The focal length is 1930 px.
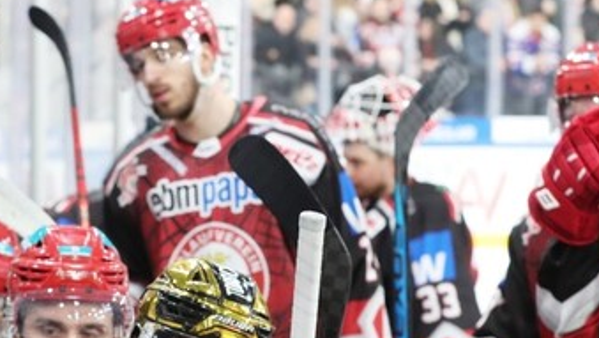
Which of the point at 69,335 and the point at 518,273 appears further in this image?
the point at 518,273

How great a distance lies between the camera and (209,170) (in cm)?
402

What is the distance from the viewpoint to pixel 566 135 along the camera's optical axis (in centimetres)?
313

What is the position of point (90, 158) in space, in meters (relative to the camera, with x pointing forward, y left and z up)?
(7.08, 0.77, 0.04)

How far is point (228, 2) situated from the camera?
5.15 m

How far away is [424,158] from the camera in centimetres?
965

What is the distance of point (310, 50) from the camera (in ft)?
33.4

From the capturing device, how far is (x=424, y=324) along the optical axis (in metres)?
4.46

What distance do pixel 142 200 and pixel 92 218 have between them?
371 mm

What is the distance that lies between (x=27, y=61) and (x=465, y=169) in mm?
3290

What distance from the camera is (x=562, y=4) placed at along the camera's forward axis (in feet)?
35.8

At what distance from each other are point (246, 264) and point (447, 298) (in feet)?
2.21

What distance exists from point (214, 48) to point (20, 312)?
1.45m

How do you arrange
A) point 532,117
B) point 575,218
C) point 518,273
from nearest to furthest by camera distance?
point 575,218
point 518,273
point 532,117

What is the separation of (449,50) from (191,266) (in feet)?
27.6

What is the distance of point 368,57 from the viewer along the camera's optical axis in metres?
10.5

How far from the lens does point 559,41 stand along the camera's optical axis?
10809 millimetres

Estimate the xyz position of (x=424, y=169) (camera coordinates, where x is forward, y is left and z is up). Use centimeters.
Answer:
(955, -61, 0)

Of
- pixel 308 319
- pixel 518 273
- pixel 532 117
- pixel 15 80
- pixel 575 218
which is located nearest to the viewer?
pixel 308 319

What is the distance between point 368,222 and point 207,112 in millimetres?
525

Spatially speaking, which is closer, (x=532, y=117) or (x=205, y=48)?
(x=205, y=48)

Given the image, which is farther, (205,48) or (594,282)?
(205,48)

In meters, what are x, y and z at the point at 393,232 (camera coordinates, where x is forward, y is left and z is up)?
(4.34, -0.21, -0.14)
